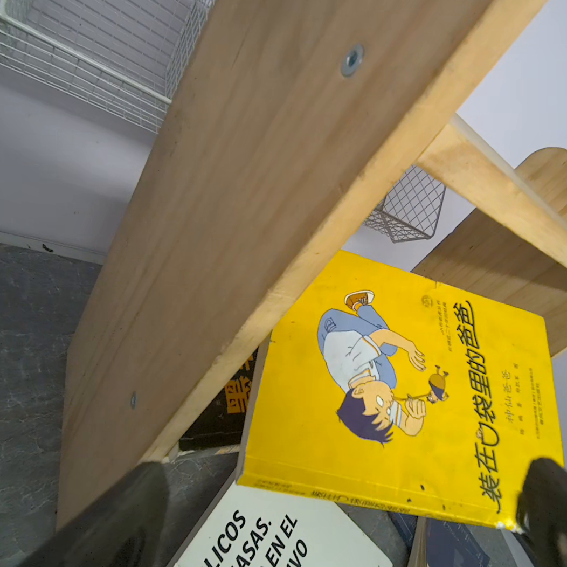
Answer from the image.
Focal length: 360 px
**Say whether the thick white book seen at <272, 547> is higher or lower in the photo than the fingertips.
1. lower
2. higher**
1. lower

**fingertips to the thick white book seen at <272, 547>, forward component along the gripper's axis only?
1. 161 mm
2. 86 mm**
1. 161 mm

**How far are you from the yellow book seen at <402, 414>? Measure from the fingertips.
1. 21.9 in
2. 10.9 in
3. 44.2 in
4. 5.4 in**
4. 5.4 in

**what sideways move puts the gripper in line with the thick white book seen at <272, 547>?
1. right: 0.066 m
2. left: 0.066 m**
2. left: 0.066 m

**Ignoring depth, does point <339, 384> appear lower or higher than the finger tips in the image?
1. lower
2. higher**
2. higher

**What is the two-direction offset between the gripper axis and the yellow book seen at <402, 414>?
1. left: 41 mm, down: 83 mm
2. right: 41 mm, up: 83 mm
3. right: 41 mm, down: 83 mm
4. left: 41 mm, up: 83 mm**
3. right: 41 mm, down: 83 mm

